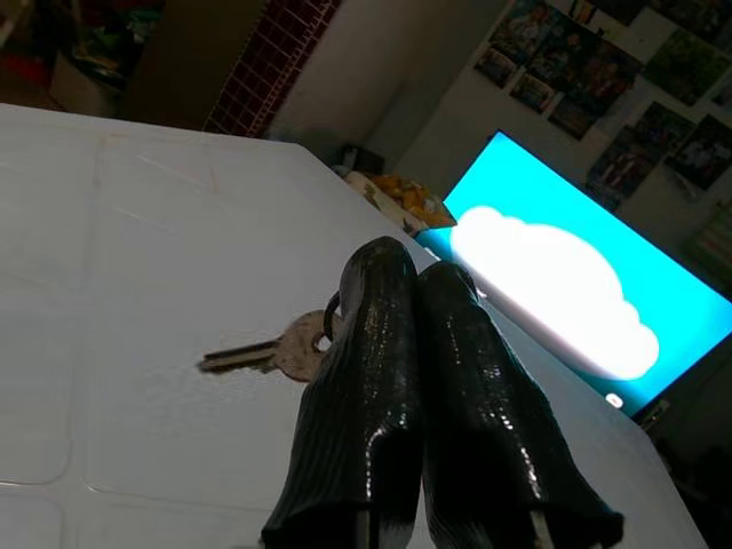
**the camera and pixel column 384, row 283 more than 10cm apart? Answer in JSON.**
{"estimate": false}

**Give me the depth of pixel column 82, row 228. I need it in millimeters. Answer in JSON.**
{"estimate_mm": 290}

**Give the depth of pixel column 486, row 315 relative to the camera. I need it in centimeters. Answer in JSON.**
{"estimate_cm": 7.4}

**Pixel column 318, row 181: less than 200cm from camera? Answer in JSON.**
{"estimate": true}

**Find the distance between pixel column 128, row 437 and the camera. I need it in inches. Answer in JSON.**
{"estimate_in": 7.8}

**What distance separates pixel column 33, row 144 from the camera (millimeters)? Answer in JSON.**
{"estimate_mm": 328}

